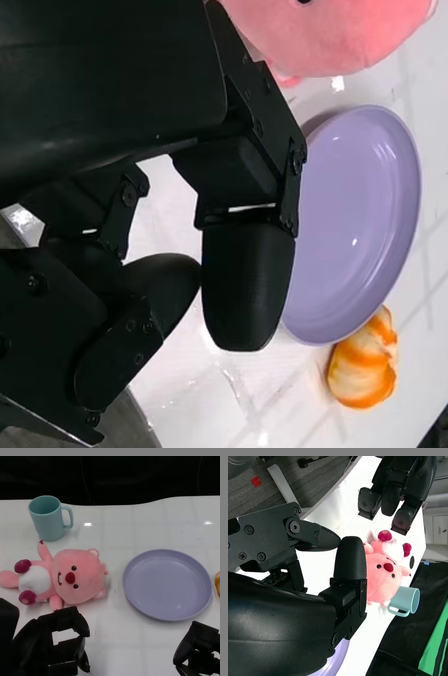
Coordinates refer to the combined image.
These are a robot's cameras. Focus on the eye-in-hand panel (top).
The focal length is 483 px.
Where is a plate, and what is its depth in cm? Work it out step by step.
Pixel: (356, 221)
Edges: (339, 340), (373, 105)
Size in pixels = √((373 - 339)² + (340 - 105)²) = 237 px
Real size ≈ 20.7 cm
Depth = focal length × real size / size in pixels = 483 × 20.7 / 237 = 42.2 cm
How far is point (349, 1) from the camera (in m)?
0.23
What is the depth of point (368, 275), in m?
0.46
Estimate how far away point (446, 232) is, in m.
0.57
